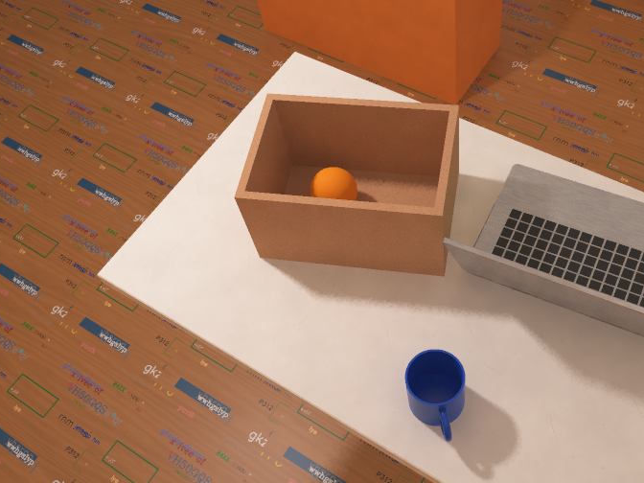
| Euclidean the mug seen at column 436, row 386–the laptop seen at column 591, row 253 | 12.5 inches |
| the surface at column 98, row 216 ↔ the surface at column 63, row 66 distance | 27.2 inches |
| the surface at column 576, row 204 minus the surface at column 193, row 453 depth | -28.4 inches |
